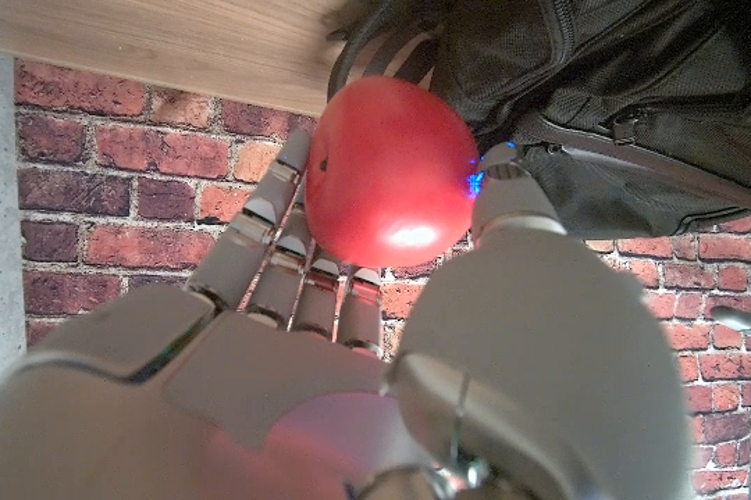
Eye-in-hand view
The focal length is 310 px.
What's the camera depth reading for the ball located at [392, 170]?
It's roughly 10.6 cm from the lens.
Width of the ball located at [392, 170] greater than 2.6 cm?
yes
